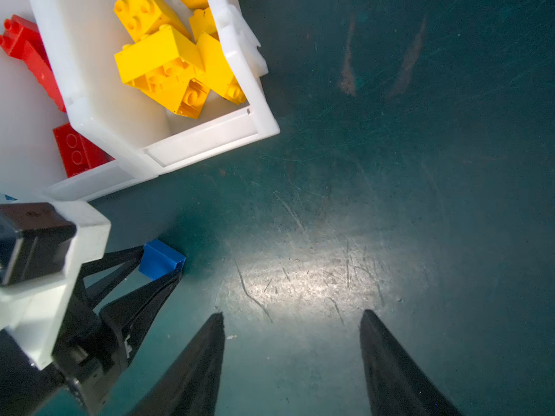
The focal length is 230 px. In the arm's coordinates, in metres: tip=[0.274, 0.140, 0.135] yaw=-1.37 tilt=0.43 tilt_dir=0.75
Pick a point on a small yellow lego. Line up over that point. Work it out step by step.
Small yellow lego: pixel (143, 16)
Going straight down, the gripper lands at: (314, 238)
Offset right in the image ≈ -0.128 m
Offset up in the image ≈ 0.168 m
Image right, in the arm's axes = (cos(yaw), sin(yaw)) = (cos(-1.37), sin(-1.37)) = (0.199, -0.980)
Image up, in the arm's axes = (-sin(yaw), cos(yaw)) = (0.980, 0.199)
Move = offset right × image right + offset up × image up = -0.128 × (0.199, -0.980) + 0.168 × (0.980, 0.199) = (0.139, 0.159) m
Target = tip + move = (0.274, 0.140) + (0.139, 0.159) = (0.413, 0.299) m
Length of the move = √(0.139² + 0.159²) = 0.211 m
Lined up already (within 0.02 m)? 0.211 ≥ 0.02, so no
